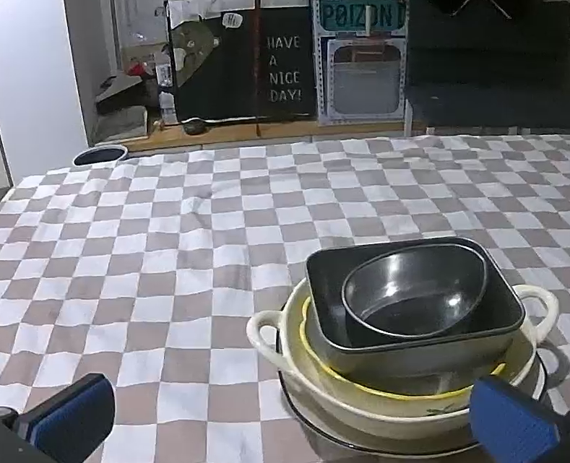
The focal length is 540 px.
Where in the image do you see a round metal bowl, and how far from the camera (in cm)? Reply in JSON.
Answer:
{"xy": [413, 301], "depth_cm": 38.7}

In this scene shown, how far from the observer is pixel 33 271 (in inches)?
21.91

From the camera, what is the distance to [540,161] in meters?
0.747

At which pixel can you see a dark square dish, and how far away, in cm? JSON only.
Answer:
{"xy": [496, 326], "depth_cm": 32.9}

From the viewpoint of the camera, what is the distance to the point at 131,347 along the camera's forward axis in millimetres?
449

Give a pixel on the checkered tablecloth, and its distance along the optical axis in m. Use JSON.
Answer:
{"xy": [164, 261], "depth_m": 0.562}

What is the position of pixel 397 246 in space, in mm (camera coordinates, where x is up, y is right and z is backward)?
(-11, 82, -390)

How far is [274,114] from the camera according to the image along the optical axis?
7.736 feet

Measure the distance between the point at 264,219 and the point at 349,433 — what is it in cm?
34.0

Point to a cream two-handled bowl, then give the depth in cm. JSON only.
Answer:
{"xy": [366, 399], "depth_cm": 31.2}

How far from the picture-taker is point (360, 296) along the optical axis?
1.213ft

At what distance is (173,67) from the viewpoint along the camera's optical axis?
7.401 ft

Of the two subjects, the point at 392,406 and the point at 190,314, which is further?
the point at 190,314

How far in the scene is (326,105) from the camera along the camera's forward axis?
7.551 ft

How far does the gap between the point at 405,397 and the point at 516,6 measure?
2213mm

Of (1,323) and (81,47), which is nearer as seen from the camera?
(1,323)

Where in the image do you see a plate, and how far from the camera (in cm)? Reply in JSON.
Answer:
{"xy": [330, 431], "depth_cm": 33.2}

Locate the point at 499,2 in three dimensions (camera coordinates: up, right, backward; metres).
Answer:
(0.975, 0.899, -2.009)

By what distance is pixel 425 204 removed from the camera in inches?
25.38

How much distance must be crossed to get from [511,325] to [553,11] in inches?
88.60

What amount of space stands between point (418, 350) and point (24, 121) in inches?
91.79

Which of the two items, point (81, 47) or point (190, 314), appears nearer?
point (190, 314)
